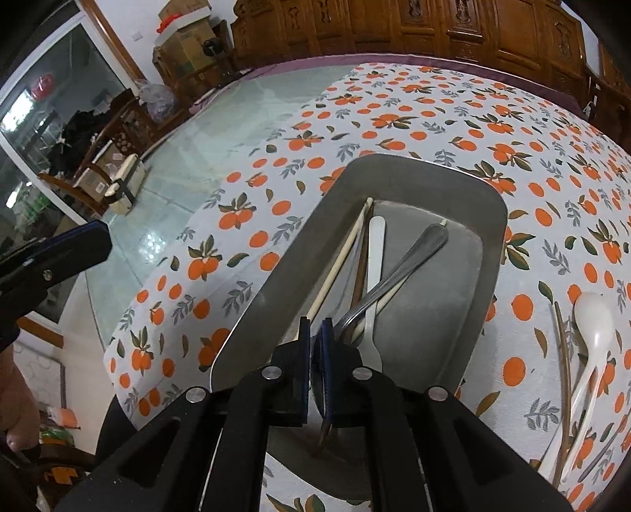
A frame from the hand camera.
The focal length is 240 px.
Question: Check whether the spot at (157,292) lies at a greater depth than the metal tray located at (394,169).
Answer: yep

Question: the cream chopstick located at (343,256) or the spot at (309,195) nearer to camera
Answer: In this photo, of the cream chopstick located at (343,256) and the spot at (309,195), the one closer to the camera is the cream chopstick located at (343,256).

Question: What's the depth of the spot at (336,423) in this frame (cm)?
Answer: The spot at (336,423) is at a depth of 6.6 centimeters.

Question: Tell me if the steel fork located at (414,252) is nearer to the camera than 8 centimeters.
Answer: nope

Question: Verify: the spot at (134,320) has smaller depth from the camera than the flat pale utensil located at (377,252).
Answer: nope

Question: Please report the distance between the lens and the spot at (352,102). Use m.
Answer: The spot at (352,102) is at a depth of 0.333 meters.

